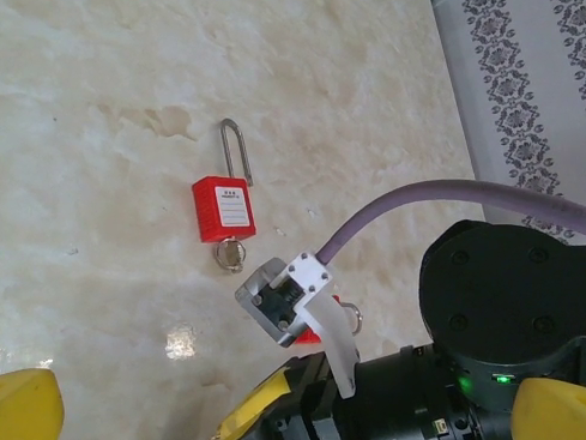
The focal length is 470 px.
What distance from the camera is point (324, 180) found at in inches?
18.77

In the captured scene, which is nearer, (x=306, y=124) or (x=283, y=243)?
(x=283, y=243)

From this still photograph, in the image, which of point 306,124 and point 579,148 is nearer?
point 306,124

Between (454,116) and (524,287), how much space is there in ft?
2.251

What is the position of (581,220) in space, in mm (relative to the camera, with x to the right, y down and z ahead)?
(85, 0, 139)

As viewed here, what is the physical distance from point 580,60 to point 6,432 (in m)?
0.884

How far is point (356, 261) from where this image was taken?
1.569 ft

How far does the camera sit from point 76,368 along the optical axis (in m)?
0.258

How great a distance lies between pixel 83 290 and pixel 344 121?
1.157 ft

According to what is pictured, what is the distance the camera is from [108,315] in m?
0.280

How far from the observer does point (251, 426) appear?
0.740 feet

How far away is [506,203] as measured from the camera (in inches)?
6.12

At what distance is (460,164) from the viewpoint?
75.8 centimetres

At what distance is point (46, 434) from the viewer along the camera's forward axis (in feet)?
0.290

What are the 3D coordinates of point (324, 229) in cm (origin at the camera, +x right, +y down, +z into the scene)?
(3.0, 0.9, 45.5)

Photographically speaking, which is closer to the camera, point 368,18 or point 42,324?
point 42,324

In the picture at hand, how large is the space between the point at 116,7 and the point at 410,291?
1.333ft

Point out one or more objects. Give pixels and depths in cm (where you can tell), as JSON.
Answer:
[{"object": "red padlock", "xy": [223, 208], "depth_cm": 34.3}, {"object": "ring", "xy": [349, 318]}]
